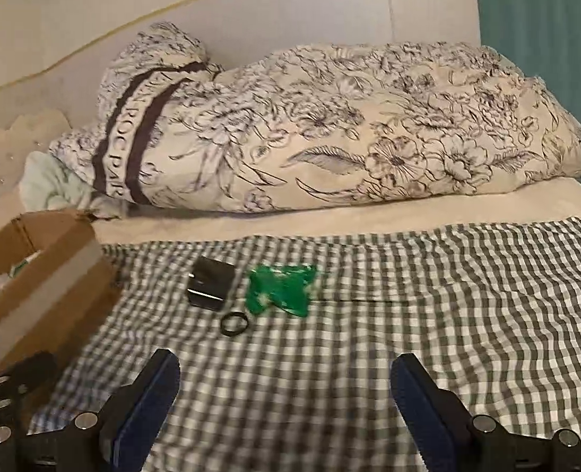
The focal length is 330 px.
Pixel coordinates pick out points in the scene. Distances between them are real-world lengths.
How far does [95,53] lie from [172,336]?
1571mm

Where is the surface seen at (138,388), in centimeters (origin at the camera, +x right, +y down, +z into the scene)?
(-4.5, 4.4, 8.1)

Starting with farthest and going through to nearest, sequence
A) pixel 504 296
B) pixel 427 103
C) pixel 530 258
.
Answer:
pixel 427 103 → pixel 530 258 → pixel 504 296

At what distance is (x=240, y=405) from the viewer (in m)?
0.271

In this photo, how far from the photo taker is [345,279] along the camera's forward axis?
398mm

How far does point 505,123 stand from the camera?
0.509 meters

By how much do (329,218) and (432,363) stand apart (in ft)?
1.019

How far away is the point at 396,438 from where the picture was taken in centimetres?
21.7

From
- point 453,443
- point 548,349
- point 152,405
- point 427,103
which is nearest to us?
point 453,443

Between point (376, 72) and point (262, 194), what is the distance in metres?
0.413

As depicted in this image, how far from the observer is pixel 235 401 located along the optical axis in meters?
0.275

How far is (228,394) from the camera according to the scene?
283 mm

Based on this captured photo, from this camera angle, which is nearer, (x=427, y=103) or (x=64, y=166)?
(x=427, y=103)

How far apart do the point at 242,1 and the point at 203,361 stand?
4.130 feet

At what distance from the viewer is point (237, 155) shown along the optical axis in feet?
1.766

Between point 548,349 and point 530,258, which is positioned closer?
point 548,349

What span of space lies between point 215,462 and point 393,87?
741mm

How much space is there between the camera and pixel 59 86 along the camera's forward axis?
1.340 metres

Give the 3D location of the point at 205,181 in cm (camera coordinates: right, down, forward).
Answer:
(-14.5, -9.6, 54.4)

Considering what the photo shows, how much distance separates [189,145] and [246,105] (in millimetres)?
126

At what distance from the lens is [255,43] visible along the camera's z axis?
43.71 inches

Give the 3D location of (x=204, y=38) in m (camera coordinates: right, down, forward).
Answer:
(-0.340, -0.811, 1.126)

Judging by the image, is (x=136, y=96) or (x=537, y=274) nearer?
(x=537, y=274)
